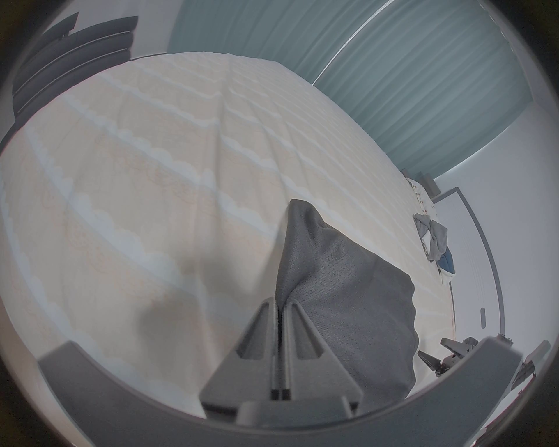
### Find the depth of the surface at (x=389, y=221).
13.2 inches or so.

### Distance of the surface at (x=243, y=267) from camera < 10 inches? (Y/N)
Y.

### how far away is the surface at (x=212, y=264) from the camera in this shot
Roughly 4.0 inches from the viewpoint.

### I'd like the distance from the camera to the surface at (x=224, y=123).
I'd say 6.7 inches.

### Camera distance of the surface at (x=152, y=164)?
Its depth is about 4.0 inches.

